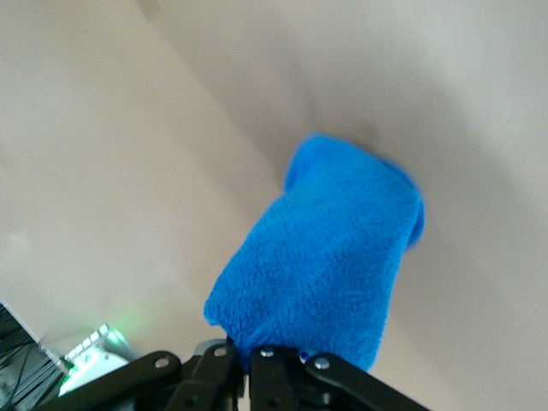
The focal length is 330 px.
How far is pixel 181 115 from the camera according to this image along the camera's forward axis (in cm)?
39.0

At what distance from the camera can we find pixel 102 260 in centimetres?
54.8

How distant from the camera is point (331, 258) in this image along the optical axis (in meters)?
0.151

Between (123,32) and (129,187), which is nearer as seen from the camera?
(123,32)

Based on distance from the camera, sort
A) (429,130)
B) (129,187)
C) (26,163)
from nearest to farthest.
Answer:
(429,130), (129,187), (26,163)

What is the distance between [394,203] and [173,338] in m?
0.485

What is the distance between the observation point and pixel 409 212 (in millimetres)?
210

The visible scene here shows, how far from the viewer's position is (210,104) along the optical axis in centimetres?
37.2

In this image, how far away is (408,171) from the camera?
322mm

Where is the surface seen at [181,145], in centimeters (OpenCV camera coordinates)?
(-11.5, -7.5, 40.6)

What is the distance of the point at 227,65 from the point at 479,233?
30.6 centimetres

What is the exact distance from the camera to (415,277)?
0.360 meters

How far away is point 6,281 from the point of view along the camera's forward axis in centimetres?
69.6

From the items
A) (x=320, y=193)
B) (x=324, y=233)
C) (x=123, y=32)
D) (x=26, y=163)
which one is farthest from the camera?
(x=26, y=163)

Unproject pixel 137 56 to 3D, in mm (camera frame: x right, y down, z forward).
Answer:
(-161, -174, 382)

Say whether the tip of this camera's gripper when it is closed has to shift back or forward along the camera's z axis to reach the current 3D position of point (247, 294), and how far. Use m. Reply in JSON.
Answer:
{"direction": "back", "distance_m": 0.027}

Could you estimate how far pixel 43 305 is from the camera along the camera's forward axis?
2.226 feet

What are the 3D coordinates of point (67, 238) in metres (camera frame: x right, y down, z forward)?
(-0.357, 0.054, 0.562)

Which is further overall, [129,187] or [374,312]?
[129,187]

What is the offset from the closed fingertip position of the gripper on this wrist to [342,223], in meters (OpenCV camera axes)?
(0.046, -0.051, 0.012)

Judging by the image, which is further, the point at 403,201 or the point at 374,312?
the point at 403,201

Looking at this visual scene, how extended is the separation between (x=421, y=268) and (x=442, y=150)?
128mm

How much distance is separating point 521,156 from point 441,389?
29.3cm

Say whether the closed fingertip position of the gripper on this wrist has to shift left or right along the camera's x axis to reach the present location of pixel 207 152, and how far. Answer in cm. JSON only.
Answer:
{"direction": "left", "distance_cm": 7.1}

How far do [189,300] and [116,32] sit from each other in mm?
371

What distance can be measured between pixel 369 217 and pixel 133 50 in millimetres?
347

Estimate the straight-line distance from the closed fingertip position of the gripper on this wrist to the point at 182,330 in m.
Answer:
0.429
